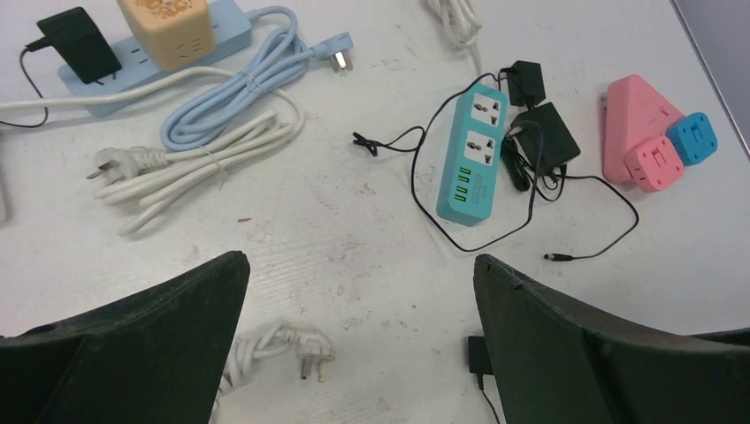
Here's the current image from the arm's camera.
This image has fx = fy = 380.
**Question:** Rejecting the object shown higher in the frame, which of the black adapter plug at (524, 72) or the socket strip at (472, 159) would be chosen? Format: JSON
**Answer:** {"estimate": "the socket strip"}

**Question:** To drop the black adapter plug out of the shot soonest, which way should the camera pan, left or right? Format: JSON
**Answer:** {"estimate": "left"}

